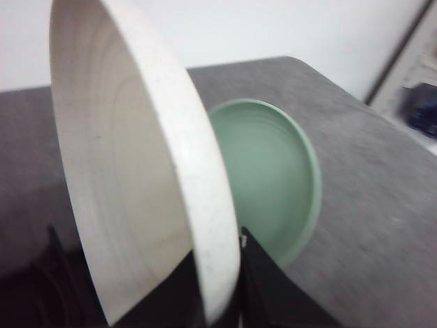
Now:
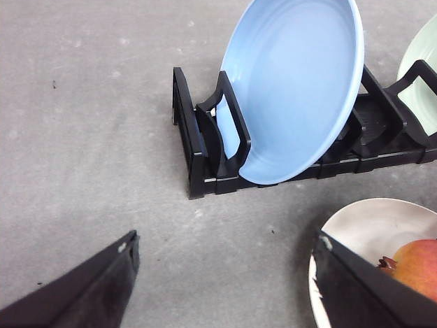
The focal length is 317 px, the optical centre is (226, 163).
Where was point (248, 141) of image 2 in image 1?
out of view
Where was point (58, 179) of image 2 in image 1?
out of view
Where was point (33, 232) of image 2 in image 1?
out of view
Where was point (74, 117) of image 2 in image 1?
out of view
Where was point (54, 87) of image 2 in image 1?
out of view
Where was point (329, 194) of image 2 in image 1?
out of view
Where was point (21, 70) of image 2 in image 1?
out of view
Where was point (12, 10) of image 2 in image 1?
out of view
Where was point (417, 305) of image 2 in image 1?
on the gripper
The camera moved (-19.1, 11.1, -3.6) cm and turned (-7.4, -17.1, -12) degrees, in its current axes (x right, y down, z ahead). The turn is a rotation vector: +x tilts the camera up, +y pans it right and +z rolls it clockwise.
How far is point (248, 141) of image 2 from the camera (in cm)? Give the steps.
Match in image 1: out of view, so can't triangulate
Depth ~ 30.1 cm
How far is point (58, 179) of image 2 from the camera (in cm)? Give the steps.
Match in image 1: out of view, so can't triangulate
Depth ~ 33.3 cm
